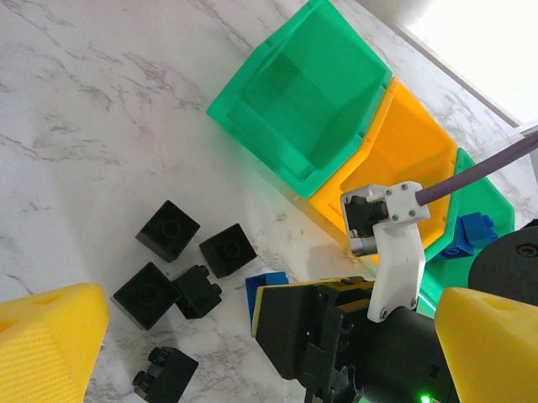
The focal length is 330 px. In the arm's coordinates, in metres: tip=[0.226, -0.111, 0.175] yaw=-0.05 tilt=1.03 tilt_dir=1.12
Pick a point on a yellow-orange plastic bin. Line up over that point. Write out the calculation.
Yellow-orange plastic bin: pixel (406, 147)
Where the gripper would land: (147, 318)
Offset right in the picture ~ 0.283 m
Offset up in the picture ~ 0.213 m
Picture right, in the arm's axes = (cos(yaw), sin(yaw)) = (cos(-0.05), sin(-0.05)) = (0.999, -0.050)
Picture up, in the arm's axes = (-sin(yaw), cos(yaw)) = (0.050, 0.999)
Move = offset right * picture right + offset up * picture up = 0.283 * (0.999, -0.050) + 0.213 * (0.050, 0.999) = (0.293, 0.199) m
New position = tip + move = (0.226, -0.111) + (0.293, 0.199) = (0.519, 0.088) m
Length of the move = sqrt(0.293**2 + 0.199**2) = 0.354 m
Lined up to begin with (within 0.02 m)? 0.354 >= 0.02, so no
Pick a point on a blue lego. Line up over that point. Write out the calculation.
Blue lego: pixel (479, 227)
Where the gripper would land: (147, 318)
Offset right in the picture ~ 0.313 m
Offset up in the picture ~ 0.100 m
Picture right, in the arm's axes = (cos(yaw), sin(yaw)) = (cos(-0.05), sin(-0.05)) = (0.999, -0.050)
Picture up, in the arm's axes = (-sin(yaw), cos(yaw)) = (0.050, 0.999)
Move = offset right * picture right + offset up * picture up = 0.313 * (0.999, -0.050) + 0.100 * (0.050, 0.999) = (0.318, 0.084) m
New position = tip + move = (0.226, -0.111) + (0.318, 0.084) = (0.544, -0.027) m
Length of the move = sqrt(0.318**2 + 0.084**2) = 0.329 m
Lined up to begin with (within 0.02 m)? 0.329 >= 0.02, so no
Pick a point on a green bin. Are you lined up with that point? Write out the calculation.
Green bin: pixel (301, 101)
Where the gripper would land: (147, 318)
Offset right in the picture ~ 0.144 m
Offset up in the picture ~ 0.246 m
Picture right, in the arm's axes = (cos(yaw), sin(yaw)) = (cos(-0.05), sin(-0.05)) = (0.999, -0.050)
Picture up, in the arm's axes = (-sin(yaw), cos(yaw)) = (0.050, 0.999)
Move = offset right * picture right + offset up * picture up = 0.144 * (0.999, -0.050) + 0.246 * (0.050, 0.999) = (0.156, 0.239) m
New position = tip + move = (0.226, -0.111) + (0.156, 0.239) = (0.382, 0.128) m
Length of the move = sqrt(0.156**2 + 0.239**2) = 0.285 m
Lined up (within 0.02 m)? 0.285 >= 0.02, so no
